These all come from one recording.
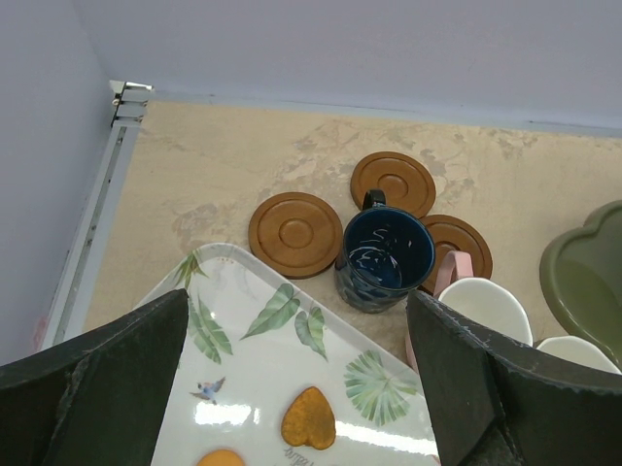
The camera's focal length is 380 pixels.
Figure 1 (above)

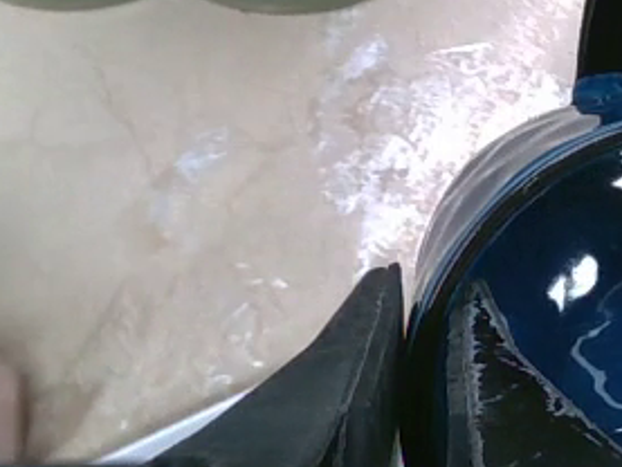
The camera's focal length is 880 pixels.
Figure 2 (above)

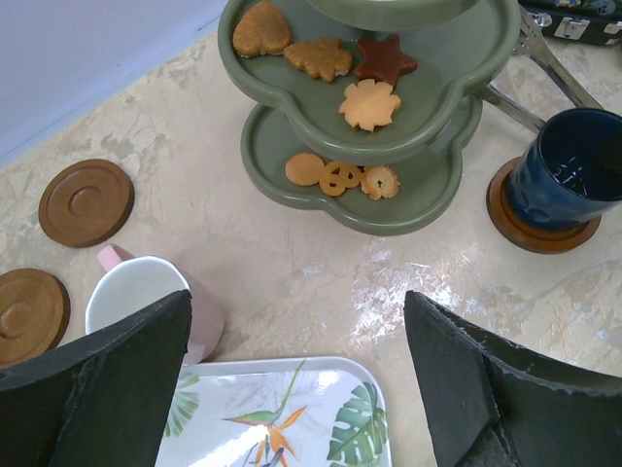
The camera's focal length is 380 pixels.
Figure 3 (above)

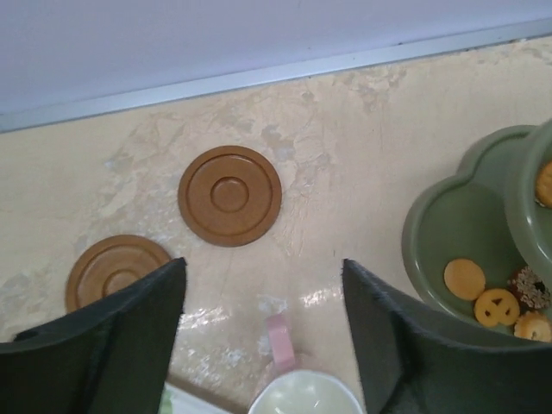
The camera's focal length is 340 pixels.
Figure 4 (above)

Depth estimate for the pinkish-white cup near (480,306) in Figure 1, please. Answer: That's 33.2 cm.
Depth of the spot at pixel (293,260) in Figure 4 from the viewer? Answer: 35.0 cm, roughly.
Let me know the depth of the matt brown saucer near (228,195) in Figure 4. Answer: I'd estimate 35.8 cm.
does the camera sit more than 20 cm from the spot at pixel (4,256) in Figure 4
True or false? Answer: true
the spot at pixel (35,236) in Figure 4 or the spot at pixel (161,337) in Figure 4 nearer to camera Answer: The spot at pixel (161,337) in Figure 4 is nearer.
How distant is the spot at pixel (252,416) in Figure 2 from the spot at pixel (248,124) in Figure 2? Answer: Roughly 26.0 cm in a straight line.
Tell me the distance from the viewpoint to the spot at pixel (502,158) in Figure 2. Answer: It's roughly 14.1 cm from the lens.
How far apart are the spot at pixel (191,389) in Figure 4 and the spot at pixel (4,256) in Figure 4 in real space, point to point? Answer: 23.6 cm
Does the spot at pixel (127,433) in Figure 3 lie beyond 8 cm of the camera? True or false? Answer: true
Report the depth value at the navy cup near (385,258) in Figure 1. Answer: Estimated at 41.7 cm.
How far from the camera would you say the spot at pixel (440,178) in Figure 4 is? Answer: I'd estimate 37.5 cm.
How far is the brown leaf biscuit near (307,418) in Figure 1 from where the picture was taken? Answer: The brown leaf biscuit near (307,418) in Figure 1 sits about 34.1 cm away.
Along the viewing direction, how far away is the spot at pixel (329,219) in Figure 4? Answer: I'd say 36.2 cm.
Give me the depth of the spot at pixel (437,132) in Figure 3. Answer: It's roughly 28.1 cm from the lens.
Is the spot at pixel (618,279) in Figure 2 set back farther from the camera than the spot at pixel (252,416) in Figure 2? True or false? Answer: true
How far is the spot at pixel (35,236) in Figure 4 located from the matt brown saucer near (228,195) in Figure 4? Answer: Somewhere around 20.7 cm.
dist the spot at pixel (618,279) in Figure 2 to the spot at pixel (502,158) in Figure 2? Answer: Roughly 5.0 cm in a straight line.
